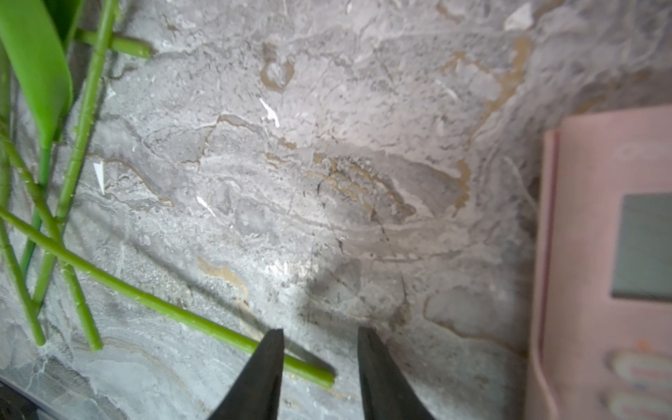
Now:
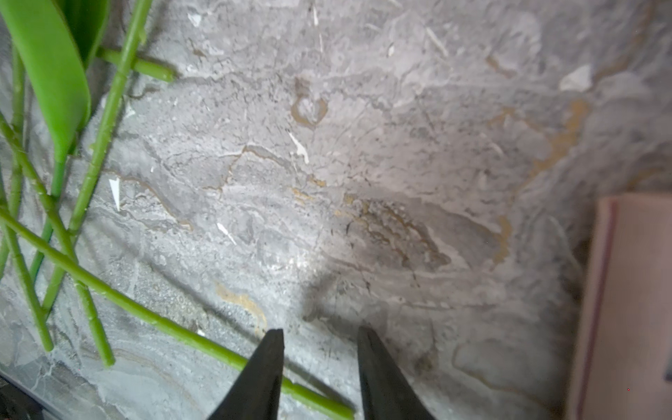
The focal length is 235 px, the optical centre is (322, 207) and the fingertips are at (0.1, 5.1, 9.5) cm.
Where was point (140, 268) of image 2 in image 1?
[125, 251]
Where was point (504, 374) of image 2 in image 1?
[473, 320]
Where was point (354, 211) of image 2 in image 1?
[323, 171]
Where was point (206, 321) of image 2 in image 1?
[190, 298]
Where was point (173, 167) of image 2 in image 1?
[153, 144]
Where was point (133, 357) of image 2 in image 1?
[122, 344]
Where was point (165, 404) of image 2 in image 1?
[154, 389]
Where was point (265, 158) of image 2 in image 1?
[238, 125]
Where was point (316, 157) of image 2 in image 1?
[286, 120]
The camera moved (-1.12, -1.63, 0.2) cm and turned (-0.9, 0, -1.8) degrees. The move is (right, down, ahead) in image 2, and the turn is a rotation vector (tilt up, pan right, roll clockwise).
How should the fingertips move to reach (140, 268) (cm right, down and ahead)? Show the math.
Match in image 1: (125, 251)
Lens distortion: small
With the camera's turn undone = (125, 251) rotated by (0.9, 0, 1.8) degrees = (124, 241)
Shift in y = 241 - 268 = -27 px
Pixels from centre = 241 - 207 = 34 px
Depth = (focal length * move down - pixels from centre * move ahead) / shift = (235 * (-1.63) - 34 * 0.2) / (-27) = (-383.05 - 6.8) / (-27) = -389.85 / (-27) = 14.4 cm
Right of the camera: about -11.2 cm
Down from the camera: about 3.5 cm
From the fingertips = (right, down, depth) - fingertips = (-11.2, 3.5, 14.4) - (0.1, 5.1, 9.5) = (-11.3, -1.6, 4.9) cm
Between the fingers? no
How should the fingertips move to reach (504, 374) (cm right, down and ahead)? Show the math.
Match in image 1: (473, 320)
Lens distortion: small
With the camera's turn undone = (473, 320) rotated by (0.9, 0, 1.8) degrees = (468, 320)
Shift in y = 320 - 374 = -54 px
Pixels from centre = 320 - 207 = 113 px
Depth = (focal length * move down - pixels from centre * move ahead) / shift = (235 * (-1.63) - 113 * 0.2) / (-54) = (-383.05 - 22.6) / (-54) = -405.65 / (-54) = 7.5 cm
Right of the camera: about 5.9 cm
Down from the camera: about 5.0 cm
From the fingertips = (right, down, depth) - fingertips = (5.9, 5.0, 7.5) - (0.1, 5.1, 9.5) = (5.8, -0.1, -2.0) cm
Between the fingers? no
